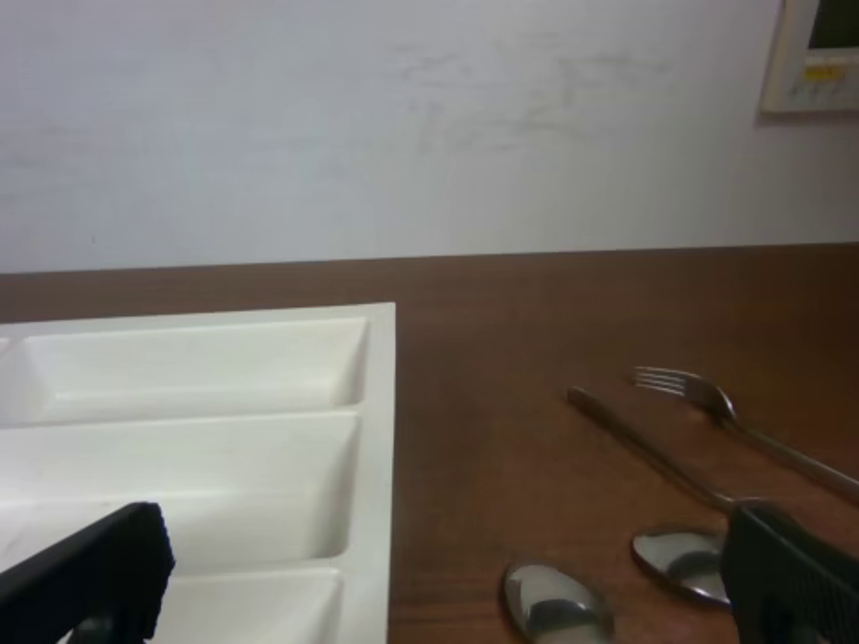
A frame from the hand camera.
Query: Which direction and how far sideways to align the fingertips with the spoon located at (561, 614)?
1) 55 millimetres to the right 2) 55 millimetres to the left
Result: 1) 55 millimetres to the right
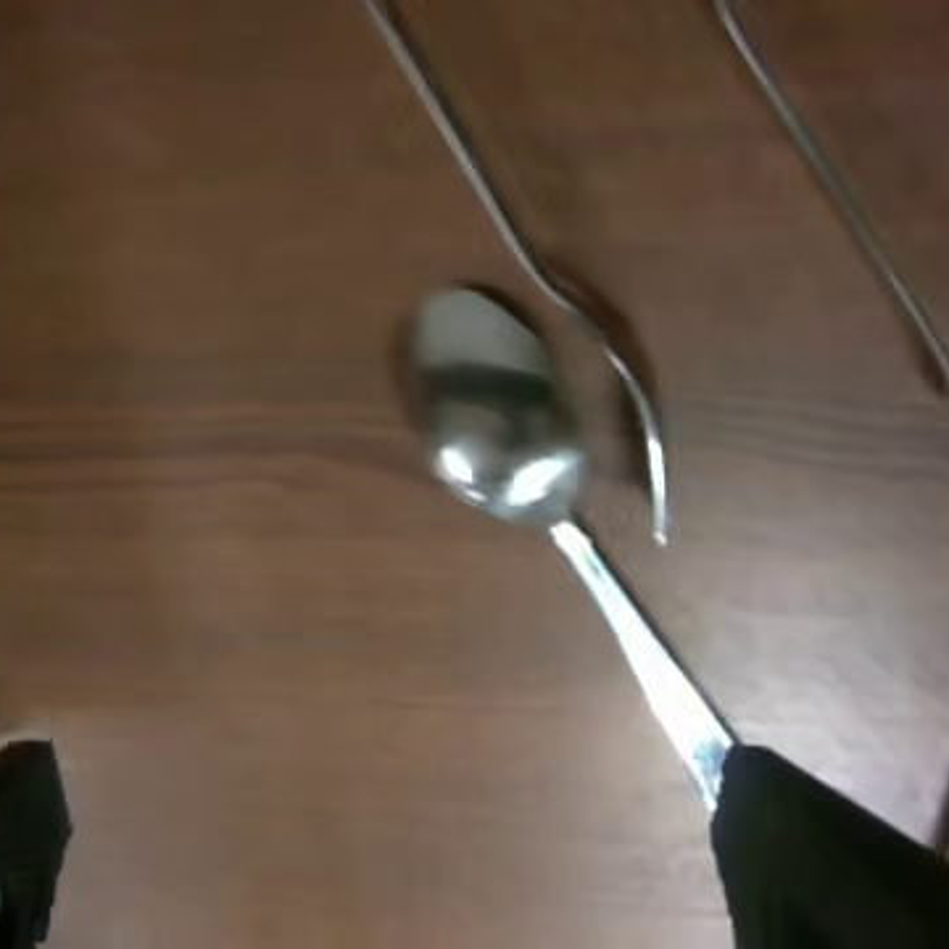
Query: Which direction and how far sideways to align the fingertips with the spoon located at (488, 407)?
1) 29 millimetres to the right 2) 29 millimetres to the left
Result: 1) 29 millimetres to the right
